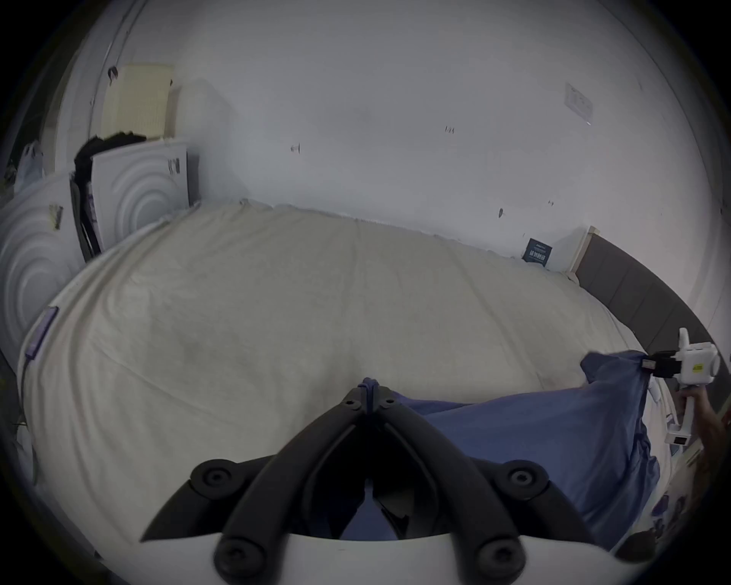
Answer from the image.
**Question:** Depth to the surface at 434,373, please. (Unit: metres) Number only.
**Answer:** 0.279

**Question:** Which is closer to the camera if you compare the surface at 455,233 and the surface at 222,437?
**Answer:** surface at 222,437

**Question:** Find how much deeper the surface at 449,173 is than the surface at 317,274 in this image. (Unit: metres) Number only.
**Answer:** 0.368

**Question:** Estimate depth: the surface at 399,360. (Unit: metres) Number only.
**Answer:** 0.290

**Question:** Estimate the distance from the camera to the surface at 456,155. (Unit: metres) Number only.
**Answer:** 0.746

